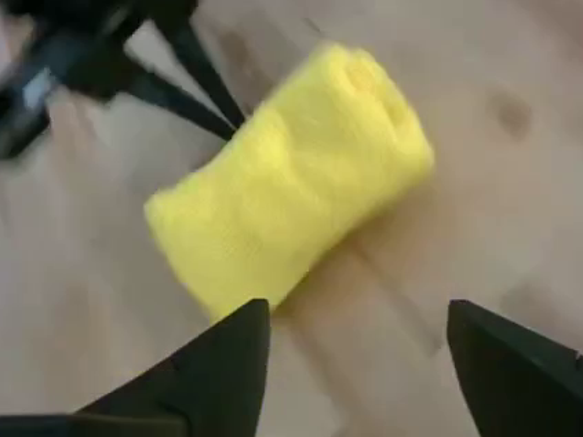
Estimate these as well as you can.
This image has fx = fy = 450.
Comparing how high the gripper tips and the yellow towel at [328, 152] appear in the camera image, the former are lower.
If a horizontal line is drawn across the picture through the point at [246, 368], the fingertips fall above it.
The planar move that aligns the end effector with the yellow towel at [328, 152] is 11 millimetres left and 29 millimetres up.
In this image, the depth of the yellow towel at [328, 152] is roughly 162 millimetres.
